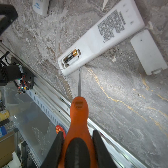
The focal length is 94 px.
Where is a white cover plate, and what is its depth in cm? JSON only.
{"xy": [148, 52], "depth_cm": 13.5}
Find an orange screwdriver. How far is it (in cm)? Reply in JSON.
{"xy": [79, 116], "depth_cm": 9.6}
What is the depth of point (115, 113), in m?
0.195
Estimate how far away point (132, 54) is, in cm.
15.5
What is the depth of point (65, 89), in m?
0.277
